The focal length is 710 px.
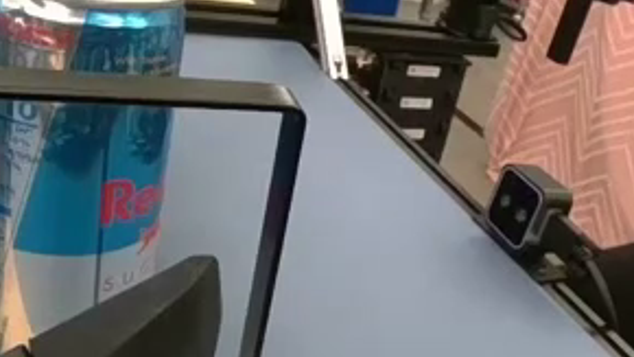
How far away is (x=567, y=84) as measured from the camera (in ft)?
7.057

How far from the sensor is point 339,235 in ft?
1.377

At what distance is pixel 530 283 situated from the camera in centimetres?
42.1

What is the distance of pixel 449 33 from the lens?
3.074 ft

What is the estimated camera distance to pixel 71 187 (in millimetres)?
163

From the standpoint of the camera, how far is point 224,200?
422mm

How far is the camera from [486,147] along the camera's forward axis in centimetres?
249.0

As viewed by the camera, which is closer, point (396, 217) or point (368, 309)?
point (368, 309)

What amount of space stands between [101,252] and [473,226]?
33.5 centimetres

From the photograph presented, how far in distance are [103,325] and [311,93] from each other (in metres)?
0.567

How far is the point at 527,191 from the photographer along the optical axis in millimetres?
441

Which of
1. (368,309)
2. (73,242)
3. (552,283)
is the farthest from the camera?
(552,283)

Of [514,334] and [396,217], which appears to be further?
[396,217]

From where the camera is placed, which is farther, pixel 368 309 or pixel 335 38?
pixel 335 38

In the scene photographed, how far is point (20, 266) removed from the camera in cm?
17.1

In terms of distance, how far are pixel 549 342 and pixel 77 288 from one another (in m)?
0.273

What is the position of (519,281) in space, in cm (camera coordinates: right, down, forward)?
(12.3, 6.2, 42.0)

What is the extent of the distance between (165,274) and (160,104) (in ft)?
0.139

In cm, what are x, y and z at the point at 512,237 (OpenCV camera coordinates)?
(12.7, 3.8, 44.6)

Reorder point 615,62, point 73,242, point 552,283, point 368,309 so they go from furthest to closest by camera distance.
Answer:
point 615,62
point 552,283
point 368,309
point 73,242

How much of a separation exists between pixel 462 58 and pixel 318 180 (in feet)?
1.754

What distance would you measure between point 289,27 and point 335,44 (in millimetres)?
119

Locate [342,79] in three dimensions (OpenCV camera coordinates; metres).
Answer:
(0.027, -0.097, 0.697)
